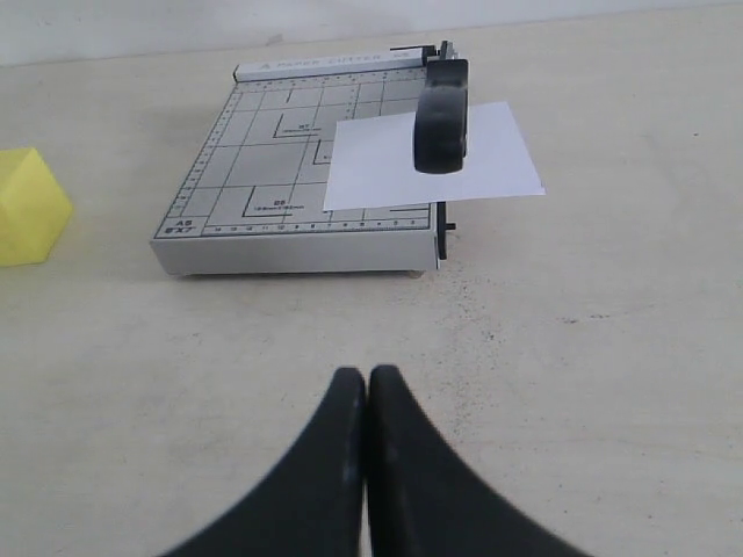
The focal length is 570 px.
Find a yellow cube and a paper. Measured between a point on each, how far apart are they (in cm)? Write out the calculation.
Yellow cube: pixel (35, 205), depth ≈ 41.1 cm
Paper: pixel (373, 173), depth ≈ 37.5 cm
Offset in the image plane ≈ 24.1 cm
Depth offset = 41.1 − 37.5 = 3.6 cm
Straight-line distance = √(offset in the image plane² + depth offset²) = √(24.1² + 3.6²) = 24.4 cm
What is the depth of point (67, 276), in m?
0.40
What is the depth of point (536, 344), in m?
0.31
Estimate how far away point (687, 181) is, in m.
0.38
